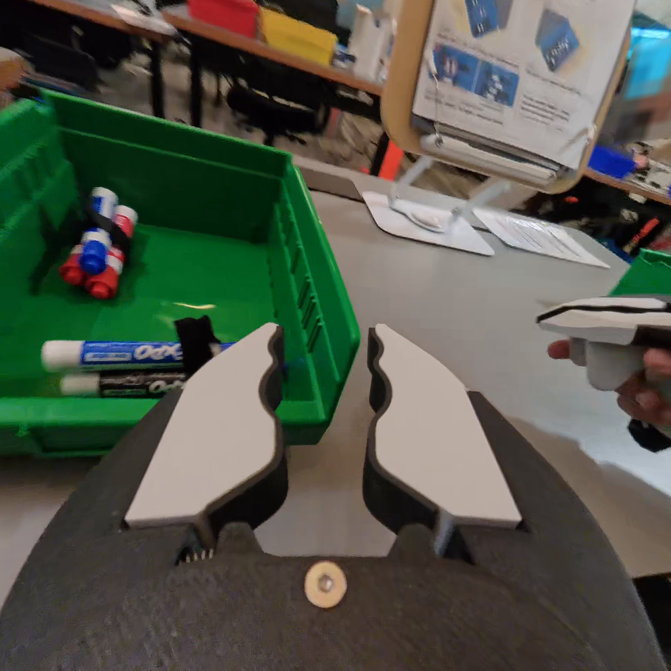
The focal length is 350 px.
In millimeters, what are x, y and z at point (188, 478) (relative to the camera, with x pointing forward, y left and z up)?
(68, 30, -29)

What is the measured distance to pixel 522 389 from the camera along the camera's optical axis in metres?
0.35

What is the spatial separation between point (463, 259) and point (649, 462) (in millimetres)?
355

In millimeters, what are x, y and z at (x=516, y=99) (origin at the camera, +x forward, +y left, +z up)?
(472, -237, 307)

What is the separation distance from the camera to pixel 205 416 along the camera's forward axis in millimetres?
83

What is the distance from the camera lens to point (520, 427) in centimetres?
30.9

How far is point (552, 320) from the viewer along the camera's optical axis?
0.876 ft

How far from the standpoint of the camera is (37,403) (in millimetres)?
151

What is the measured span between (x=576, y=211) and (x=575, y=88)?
9.582 feet

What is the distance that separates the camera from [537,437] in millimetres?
306

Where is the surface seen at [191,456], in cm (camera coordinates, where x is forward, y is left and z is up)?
(7.2, 3.1, -2.6)

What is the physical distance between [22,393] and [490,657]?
0.851ft

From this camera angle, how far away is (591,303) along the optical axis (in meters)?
0.28

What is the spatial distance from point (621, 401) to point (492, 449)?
29.2 cm

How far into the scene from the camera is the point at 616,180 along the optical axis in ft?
6.97

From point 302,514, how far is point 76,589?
0.16 m

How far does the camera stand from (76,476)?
7.06 inches
